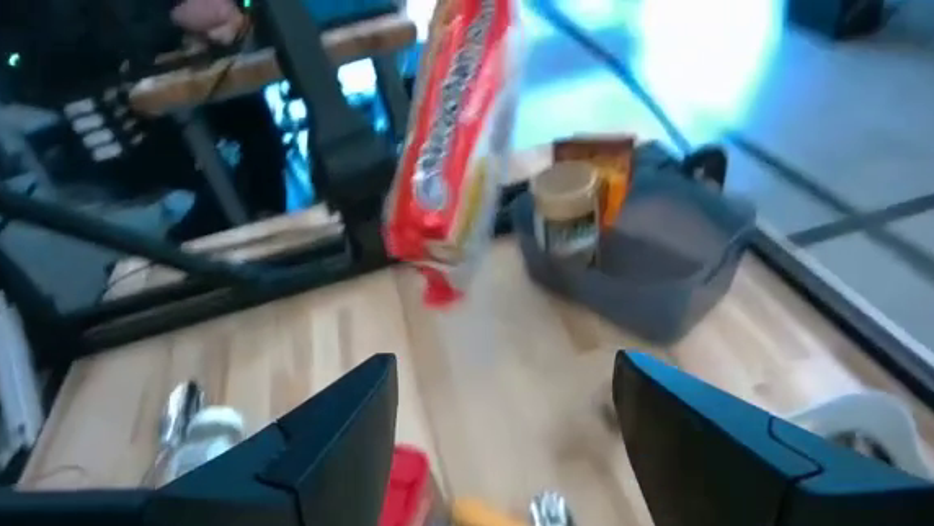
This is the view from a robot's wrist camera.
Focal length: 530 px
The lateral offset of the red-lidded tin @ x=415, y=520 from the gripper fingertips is 0.042m to the left.
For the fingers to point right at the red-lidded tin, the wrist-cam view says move down.
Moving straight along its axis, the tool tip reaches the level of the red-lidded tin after 0.153m.
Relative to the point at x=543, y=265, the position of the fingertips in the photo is lower.
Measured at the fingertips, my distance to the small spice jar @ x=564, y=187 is 0.407m.
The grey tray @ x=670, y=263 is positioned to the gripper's right.
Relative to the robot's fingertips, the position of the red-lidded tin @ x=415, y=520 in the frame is lower.
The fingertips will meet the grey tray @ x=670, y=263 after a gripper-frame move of 0.182m to the right, 0.098m down and 0.386m forward.
